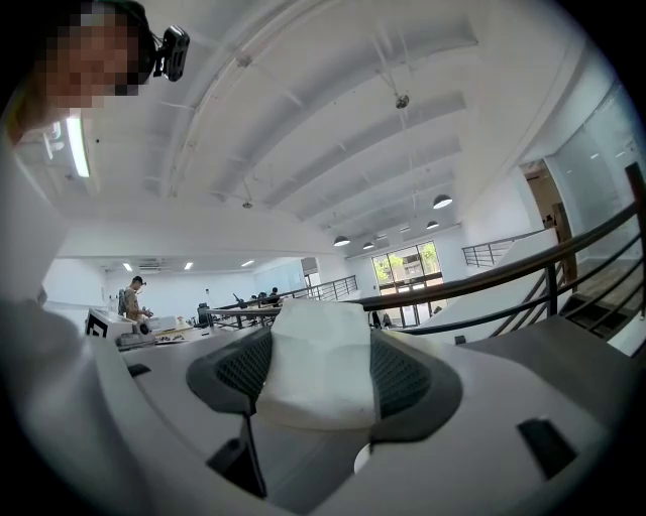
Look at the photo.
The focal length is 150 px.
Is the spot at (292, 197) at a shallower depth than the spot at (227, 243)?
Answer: No.
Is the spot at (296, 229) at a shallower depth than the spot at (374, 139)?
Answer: No.
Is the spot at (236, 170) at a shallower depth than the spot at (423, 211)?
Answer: Yes.
